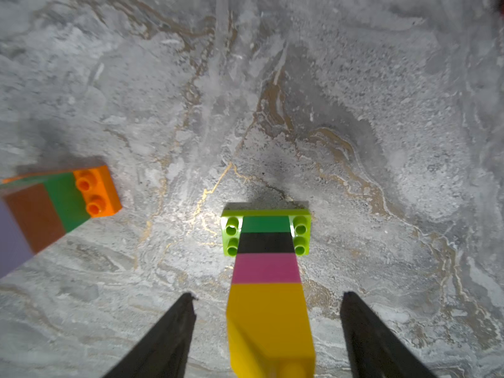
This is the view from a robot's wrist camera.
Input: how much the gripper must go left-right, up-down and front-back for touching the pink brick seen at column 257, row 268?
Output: 0.7 centimeters to the left / 1.1 centimeters up / 0.9 centimeters forward
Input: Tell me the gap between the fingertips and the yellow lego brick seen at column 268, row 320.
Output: 1.8 centimeters
